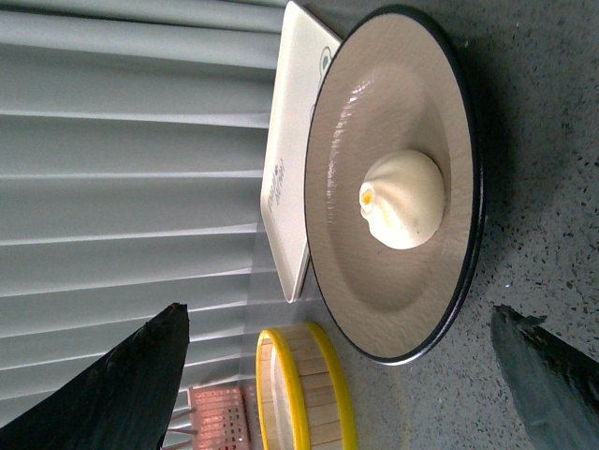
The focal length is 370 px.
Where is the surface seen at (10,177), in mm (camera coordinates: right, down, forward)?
(-489, -88, 625)

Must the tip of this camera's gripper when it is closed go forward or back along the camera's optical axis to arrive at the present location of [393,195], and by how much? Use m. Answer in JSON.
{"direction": "forward", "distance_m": 0.102}

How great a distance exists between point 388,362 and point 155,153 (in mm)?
607

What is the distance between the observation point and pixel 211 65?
0.634 metres

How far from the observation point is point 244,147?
29.19 inches

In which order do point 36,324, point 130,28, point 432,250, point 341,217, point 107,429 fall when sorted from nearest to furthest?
point 107,429 < point 432,250 < point 341,217 < point 130,28 < point 36,324

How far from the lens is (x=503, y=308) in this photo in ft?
0.315

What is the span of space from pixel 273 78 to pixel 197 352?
0.864 meters

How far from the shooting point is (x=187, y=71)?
0.628 m

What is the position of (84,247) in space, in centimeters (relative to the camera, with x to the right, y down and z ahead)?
(-46.6, 3.8, 80.2)

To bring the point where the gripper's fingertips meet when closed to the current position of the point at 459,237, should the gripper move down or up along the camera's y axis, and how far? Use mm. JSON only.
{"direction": "up", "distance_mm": 19}

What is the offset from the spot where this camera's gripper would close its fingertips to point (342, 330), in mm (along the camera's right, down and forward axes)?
(25, 55, 188)

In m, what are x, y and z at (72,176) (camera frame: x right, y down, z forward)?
(-0.406, -0.094, 0.660)

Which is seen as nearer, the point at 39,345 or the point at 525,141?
the point at 525,141

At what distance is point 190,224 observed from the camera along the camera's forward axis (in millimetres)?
805

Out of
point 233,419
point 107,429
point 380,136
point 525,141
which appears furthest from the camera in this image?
point 233,419

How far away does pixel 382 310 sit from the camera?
252mm

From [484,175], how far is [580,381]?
94mm

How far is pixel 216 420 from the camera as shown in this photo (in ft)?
3.668

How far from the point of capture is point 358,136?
11.65 inches

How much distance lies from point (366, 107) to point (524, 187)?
0.433 feet

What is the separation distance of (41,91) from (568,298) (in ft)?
2.251

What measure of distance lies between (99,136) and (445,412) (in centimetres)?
66.8

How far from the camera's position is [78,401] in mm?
63

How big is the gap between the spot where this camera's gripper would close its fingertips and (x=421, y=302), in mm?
121

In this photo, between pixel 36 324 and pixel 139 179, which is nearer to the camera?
pixel 139 179

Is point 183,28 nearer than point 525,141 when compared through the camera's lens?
No
